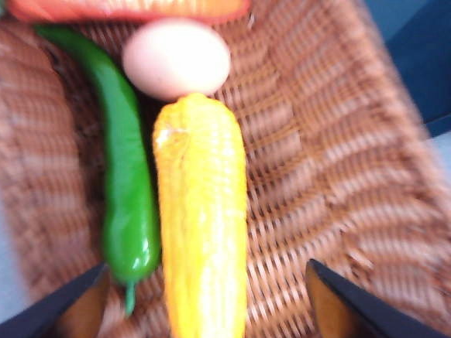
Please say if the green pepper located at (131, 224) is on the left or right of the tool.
Left
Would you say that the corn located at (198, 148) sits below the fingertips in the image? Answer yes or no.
No
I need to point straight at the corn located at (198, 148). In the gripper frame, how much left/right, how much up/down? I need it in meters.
Left 0.006 m; up 0.026 m
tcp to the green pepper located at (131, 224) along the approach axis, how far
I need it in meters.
About 0.059 m
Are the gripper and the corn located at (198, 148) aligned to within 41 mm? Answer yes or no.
Yes
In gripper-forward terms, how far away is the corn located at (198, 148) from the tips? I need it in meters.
About 0.068 m
